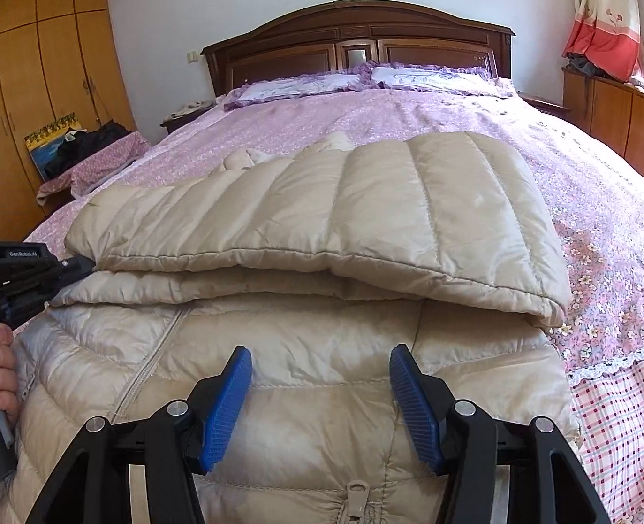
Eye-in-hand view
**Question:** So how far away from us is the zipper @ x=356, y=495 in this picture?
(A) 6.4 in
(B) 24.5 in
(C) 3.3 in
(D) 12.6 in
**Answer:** C

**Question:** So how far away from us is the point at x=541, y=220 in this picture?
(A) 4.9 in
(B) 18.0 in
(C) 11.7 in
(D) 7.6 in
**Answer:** A

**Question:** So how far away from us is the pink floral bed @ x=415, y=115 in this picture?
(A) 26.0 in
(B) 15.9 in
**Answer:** A

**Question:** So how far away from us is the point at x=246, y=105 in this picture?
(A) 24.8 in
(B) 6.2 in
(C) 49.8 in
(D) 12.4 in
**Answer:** C

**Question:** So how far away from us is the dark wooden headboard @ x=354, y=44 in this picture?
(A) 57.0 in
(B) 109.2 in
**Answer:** A

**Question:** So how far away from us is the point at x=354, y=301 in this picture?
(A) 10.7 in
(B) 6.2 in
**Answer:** B

